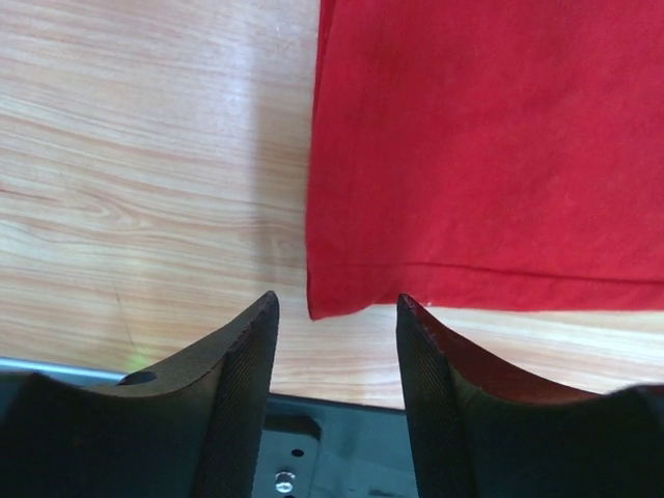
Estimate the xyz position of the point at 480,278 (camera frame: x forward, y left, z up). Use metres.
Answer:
(0.151, -0.053, -0.010)

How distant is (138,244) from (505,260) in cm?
13.5

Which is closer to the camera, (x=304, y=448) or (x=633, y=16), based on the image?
(x=633, y=16)

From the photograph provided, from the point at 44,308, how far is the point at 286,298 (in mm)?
102

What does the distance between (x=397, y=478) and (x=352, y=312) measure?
0.377 ft

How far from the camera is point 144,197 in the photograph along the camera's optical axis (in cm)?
13.9

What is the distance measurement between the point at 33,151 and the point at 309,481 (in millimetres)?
193

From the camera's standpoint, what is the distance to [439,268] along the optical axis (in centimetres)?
15.0

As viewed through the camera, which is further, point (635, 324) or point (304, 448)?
point (304, 448)

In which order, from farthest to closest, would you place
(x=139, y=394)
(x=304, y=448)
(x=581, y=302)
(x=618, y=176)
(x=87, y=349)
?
(x=304, y=448) → (x=87, y=349) → (x=581, y=302) → (x=618, y=176) → (x=139, y=394)

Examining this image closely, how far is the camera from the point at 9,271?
0.156 meters

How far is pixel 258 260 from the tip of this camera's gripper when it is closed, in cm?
3.4

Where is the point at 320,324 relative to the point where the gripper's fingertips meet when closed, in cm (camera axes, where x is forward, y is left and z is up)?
(1.7, 0.7, -0.9)

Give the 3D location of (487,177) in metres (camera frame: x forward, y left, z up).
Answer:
(0.132, -0.049, 0.024)

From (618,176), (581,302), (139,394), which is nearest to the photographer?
(139,394)

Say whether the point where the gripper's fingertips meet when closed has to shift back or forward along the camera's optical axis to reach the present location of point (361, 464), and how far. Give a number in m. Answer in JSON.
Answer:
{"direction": "forward", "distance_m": 0.061}

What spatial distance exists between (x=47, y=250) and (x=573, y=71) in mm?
188

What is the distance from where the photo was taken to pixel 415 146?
0.418 ft

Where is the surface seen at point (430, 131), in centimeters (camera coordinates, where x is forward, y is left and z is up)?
(12.5, -2.8, 3.7)

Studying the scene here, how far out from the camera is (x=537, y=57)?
113 millimetres

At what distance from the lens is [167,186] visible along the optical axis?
0.449ft

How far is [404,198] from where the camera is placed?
5.37 inches

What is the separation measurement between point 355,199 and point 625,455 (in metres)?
0.109

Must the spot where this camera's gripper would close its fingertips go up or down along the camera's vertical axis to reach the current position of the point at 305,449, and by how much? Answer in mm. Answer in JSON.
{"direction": "down", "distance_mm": 77}

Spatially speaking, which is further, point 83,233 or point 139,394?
point 83,233

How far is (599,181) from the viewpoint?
0.431 feet

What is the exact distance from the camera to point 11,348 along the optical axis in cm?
17.7
